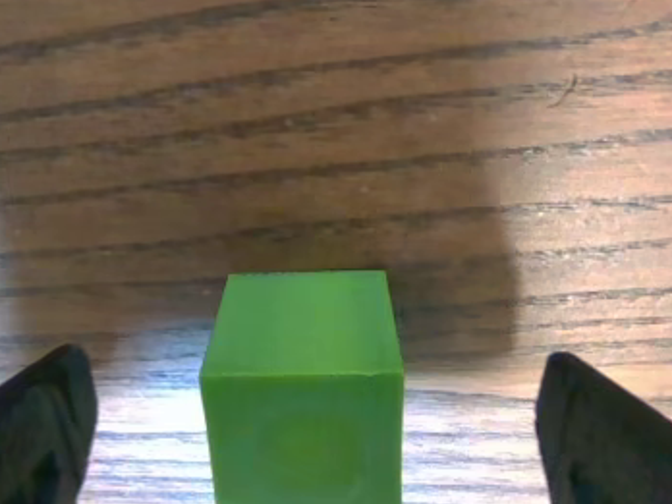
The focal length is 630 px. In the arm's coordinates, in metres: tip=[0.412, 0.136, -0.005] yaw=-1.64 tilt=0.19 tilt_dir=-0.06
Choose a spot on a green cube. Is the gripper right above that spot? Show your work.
Green cube: at (300, 396)
Going straight down, the gripper lands at: (313, 384)
Error right in the image ≈ -0.002 m
Error up in the image ≈ 0.010 m
Image right, in the arm's axes = (cos(yaw), sin(yaw)) = (cos(-1.64), sin(-1.64)) = (-0.069, -0.998)
Image up, in the arm's axes = (-sin(yaw), cos(yaw)) = (0.998, -0.069)
Move = error right × image right + error up × image up = -0.002 × (-0.069, -0.998) + 0.010 × (0.998, -0.069) = (0.010, 0.001) m
Target = tip + move = (0.412, 0.136) + (0.010, 0.001) = (0.422, 0.137) m
Length of the move = √(0.010² + 0.001²) = 0.010 m
Lined up (within 0.02 m)? 0.010 < 0.02, so yes
